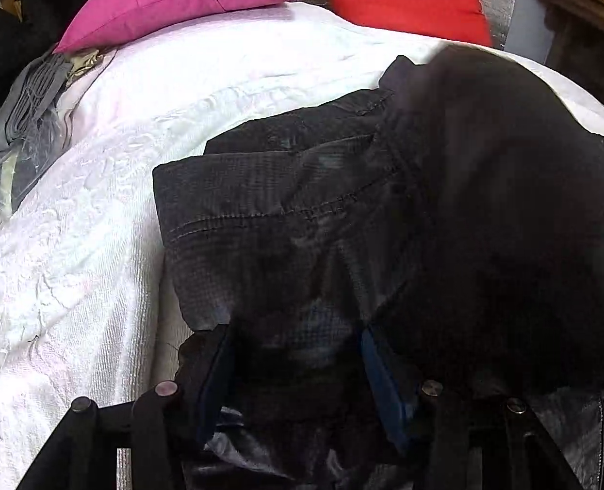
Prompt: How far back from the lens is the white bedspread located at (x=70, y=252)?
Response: 182 mm

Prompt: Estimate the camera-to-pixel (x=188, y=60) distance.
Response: 322 mm

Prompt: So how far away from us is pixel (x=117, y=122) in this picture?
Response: 331 mm

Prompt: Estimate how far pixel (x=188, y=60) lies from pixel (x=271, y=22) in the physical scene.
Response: 126 mm

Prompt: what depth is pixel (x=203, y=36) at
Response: 321 mm

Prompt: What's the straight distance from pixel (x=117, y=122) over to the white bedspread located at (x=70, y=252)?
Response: 242 mm

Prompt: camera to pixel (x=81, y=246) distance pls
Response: 185 mm

